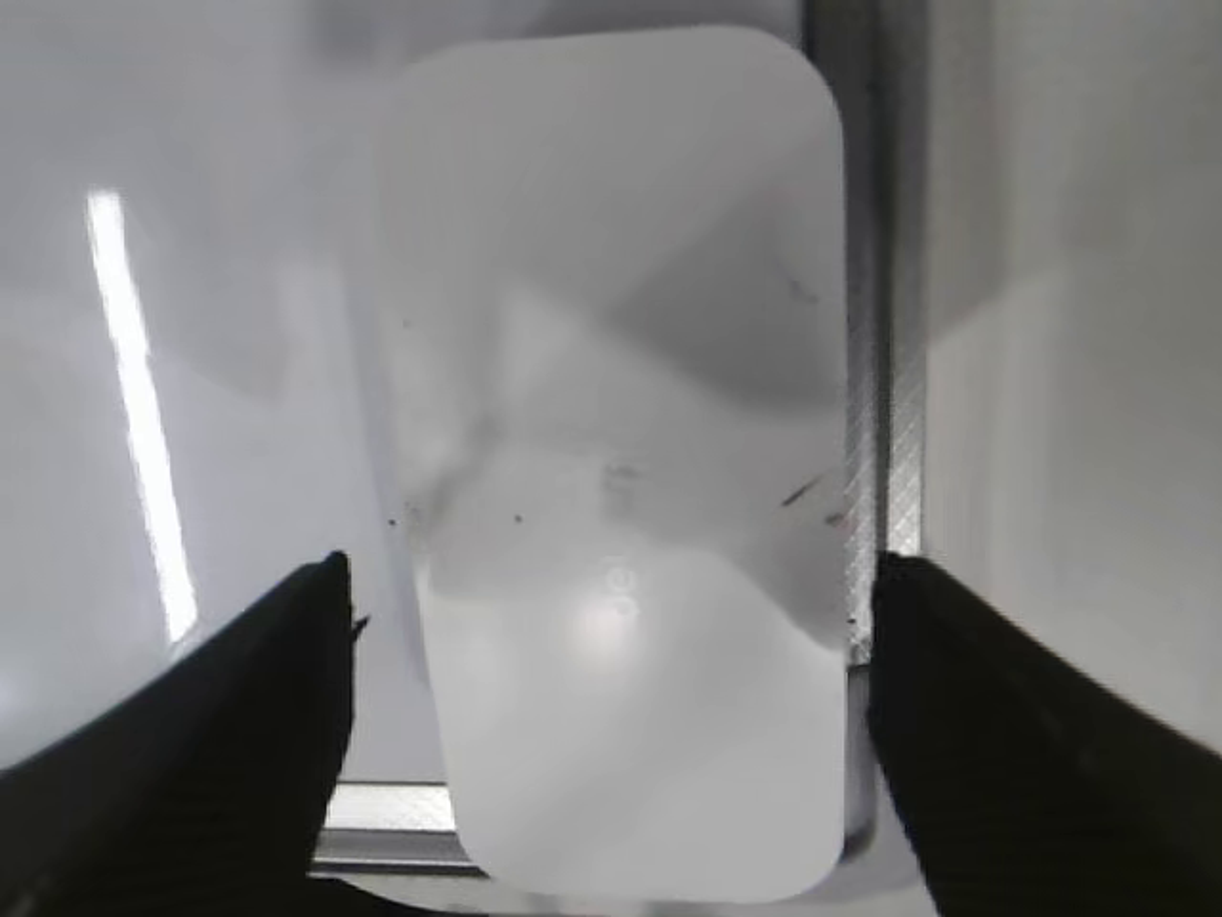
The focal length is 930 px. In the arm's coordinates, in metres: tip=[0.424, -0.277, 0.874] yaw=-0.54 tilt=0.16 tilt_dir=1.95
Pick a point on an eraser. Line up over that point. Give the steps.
Eraser: pixel (623, 478)
Spot straight below the gripper: (620, 549)
Offset right in the image: about 0.000 m
Offset up in the image: about 0.012 m
Image right, in the arm's axes = (cos(yaw), sin(yaw)) = (cos(-0.54), sin(-0.54)) = (0.858, -0.514)
Image up, in the arm's axes = (-sin(yaw), cos(yaw)) = (0.514, 0.858)
Move = offset right * image right + offset up * image up = 0.000 * (0.858, -0.514) + 0.012 * (0.514, 0.858) = (0.006, 0.010) m
Goal = tip + move = (0.424, -0.277) + (0.006, 0.010) = (0.430, -0.267) m
Length of the move = sqrt(0.006^2 + 0.010^2) = 0.012 m
Lined up before the move (within 0.02 m)? 0.012 < 0.02, so yes
